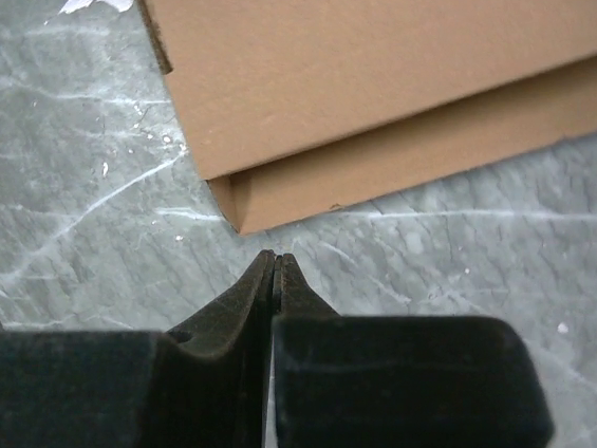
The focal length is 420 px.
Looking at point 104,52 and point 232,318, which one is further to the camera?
point 104,52

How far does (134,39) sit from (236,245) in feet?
0.327

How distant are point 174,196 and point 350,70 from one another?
96mm

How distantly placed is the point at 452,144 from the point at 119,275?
0.523 ft

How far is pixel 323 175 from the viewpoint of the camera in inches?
6.59

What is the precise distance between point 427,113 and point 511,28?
40mm

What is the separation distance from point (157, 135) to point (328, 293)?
103 mm

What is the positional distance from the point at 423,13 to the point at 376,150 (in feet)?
0.170

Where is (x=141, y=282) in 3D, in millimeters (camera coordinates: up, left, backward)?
(-28, 75, -197)

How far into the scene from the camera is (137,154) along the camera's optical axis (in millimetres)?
184

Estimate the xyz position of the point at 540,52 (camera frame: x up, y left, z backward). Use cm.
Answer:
(5.4, -7.7, -12.9)

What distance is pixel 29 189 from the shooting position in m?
0.194

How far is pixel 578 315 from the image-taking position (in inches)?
6.99

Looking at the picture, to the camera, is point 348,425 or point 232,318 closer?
point 348,425

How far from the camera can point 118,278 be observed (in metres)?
0.198

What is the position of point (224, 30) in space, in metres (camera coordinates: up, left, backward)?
(0.066, 0.025, -0.138)

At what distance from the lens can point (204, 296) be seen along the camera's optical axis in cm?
19.5

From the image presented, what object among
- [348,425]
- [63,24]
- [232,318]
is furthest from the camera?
[63,24]

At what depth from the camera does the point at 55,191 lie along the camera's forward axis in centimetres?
19.2

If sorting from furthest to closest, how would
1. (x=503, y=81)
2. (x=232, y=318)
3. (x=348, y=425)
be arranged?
(x=503, y=81) > (x=232, y=318) > (x=348, y=425)

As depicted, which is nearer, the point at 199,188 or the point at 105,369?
the point at 105,369

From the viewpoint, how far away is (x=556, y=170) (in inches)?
6.57

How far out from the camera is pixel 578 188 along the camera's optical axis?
0.549 feet
